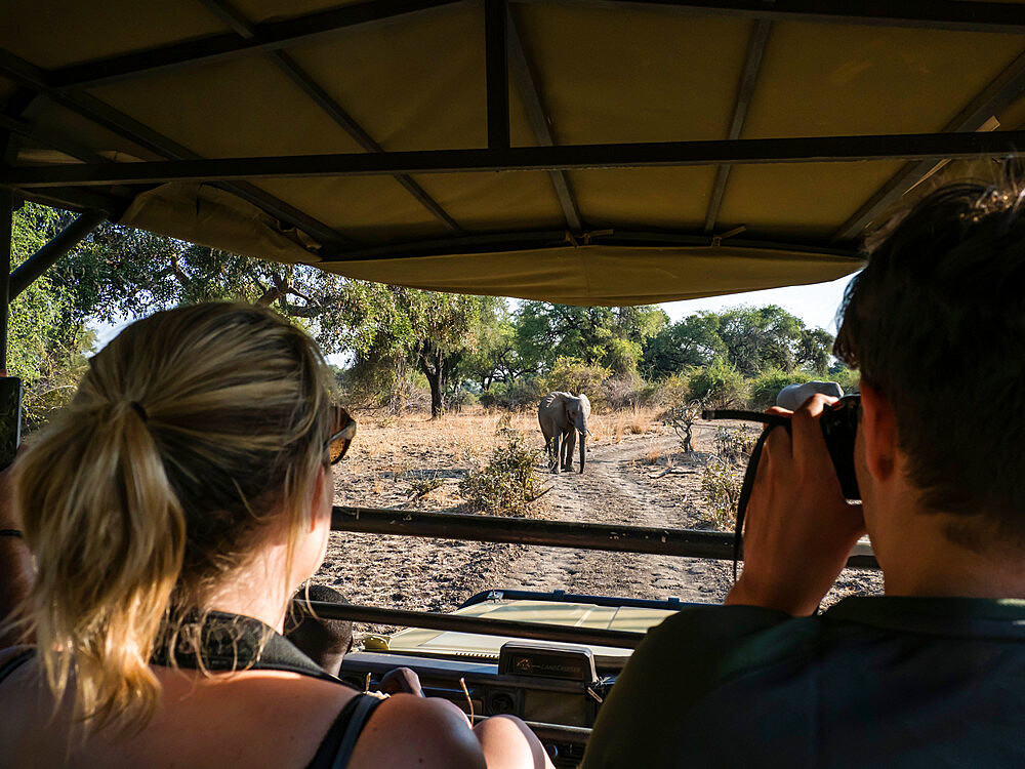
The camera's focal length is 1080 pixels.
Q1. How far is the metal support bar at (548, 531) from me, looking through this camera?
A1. 1.53 m

